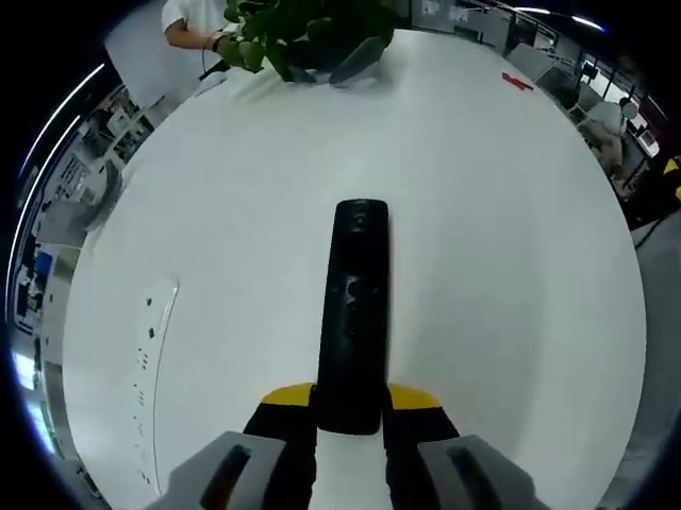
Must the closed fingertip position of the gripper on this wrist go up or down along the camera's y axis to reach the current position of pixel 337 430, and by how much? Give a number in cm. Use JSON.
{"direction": "down", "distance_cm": 3.4}

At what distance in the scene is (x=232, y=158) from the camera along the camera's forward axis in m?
0.222

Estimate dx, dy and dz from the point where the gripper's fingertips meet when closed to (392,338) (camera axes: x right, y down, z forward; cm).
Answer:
(2.8, -0.9, 1.2)

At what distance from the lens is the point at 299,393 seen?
3.57 inches

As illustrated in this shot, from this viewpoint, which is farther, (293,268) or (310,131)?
(310,131)

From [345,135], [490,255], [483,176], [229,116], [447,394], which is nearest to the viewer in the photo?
[447,394]

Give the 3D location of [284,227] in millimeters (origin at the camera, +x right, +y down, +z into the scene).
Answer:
(-55, -36, 174)

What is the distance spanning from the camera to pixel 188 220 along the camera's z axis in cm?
19.4

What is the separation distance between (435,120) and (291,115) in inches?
7.48

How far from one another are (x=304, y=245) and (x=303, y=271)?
2.1cm

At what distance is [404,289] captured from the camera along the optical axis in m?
0.147

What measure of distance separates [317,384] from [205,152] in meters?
0.334

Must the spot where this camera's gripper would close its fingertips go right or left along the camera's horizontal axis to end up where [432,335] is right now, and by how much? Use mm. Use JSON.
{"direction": "right", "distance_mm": 54}

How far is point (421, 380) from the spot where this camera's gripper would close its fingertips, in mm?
49

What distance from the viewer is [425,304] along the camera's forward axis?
0.142m

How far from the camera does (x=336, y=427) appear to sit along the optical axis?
0.100 m

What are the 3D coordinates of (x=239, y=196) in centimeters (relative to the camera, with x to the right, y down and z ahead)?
(-11.2, -7.6, 19.4)

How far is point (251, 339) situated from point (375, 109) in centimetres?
28.6

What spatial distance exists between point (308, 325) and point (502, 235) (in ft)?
0.548

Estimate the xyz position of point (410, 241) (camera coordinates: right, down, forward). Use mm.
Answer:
(42, -23, 159)

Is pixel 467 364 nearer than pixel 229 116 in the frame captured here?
Yes

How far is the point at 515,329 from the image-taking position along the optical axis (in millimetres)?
127

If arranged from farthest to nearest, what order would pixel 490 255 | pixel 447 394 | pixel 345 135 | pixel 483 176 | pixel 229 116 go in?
pixel 229 116 > pixel 345 135 > pixel 483 176 > pixel 490 255 > pixel 447 394

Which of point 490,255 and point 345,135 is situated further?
point 345,135

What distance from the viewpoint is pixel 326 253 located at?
16.2cm

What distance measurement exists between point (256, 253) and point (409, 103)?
270 millimetres

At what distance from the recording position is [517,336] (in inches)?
4.93
